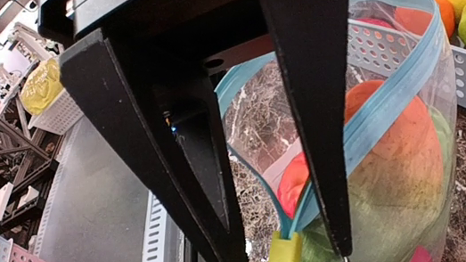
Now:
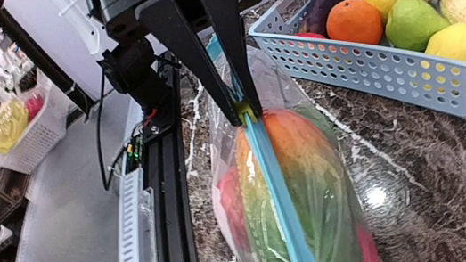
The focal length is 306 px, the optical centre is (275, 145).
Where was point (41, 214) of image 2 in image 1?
[70, 178]
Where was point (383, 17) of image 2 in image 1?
[456, 12]
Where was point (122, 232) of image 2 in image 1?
[150, 211]
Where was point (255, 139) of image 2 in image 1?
moved
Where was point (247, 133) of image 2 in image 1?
moved
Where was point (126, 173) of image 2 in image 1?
hidden
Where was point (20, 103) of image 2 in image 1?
[56, 64]
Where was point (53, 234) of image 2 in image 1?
[79, 202]
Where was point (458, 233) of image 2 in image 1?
out of view
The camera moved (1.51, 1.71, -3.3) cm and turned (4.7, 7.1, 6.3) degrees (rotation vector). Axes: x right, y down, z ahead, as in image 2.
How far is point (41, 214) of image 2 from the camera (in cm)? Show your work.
In image 1: (70, 178)
Lens distortion: too large to triangulate
Depth ≈ 51.8 cm
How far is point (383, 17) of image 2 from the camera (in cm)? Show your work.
In image 1: (456, 12)
Lens distortion: too large to triangulate
Depth ≈ 36.6 cm
